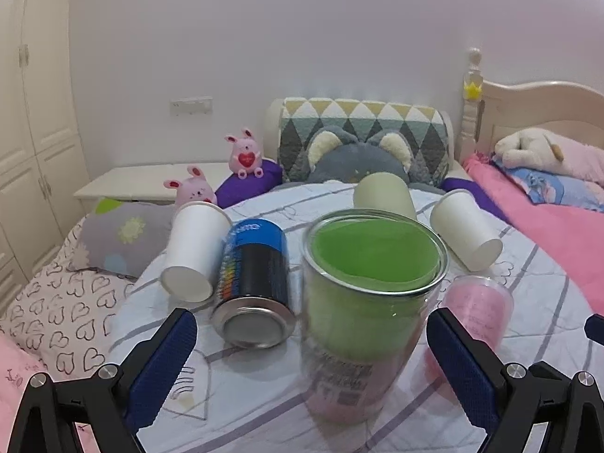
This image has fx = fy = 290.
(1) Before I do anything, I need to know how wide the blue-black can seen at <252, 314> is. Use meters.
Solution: roughly 0.054 m
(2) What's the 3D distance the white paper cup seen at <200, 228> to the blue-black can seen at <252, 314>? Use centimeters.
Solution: Approximately 11.9 cm.
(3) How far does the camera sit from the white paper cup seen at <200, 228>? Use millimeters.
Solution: About 272 mm from the camera.
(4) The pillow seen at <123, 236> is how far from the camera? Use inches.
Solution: Approximately 35.8 in.
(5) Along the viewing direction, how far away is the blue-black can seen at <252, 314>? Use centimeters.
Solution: 19.6 cm.
